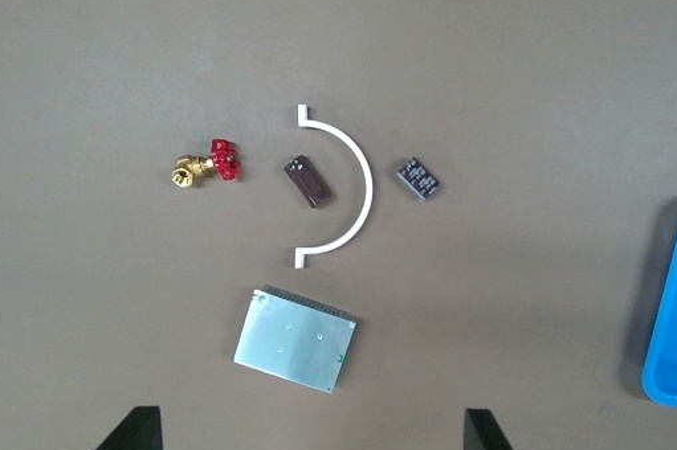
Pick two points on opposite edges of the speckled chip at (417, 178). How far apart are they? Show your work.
True size ≈ 4.6 cm
Opposite edges: (405, 166), (432, 193)
Size in pixels = √((432 - 405)² + (193 - 166)²) = 38 px
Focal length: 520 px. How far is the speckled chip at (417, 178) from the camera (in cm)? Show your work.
Distance from the camera = focal length · true size / size in pixels = 520 · 4.6 / 38 = 62.9 cm
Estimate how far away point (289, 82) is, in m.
0.622
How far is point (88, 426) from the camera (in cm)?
69.5
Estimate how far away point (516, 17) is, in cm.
60.3
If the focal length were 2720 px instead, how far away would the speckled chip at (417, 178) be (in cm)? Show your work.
Distance from the camera = focal length · true size / size in pixels = 2720 · 4.6 / 38 = 329.3 cm
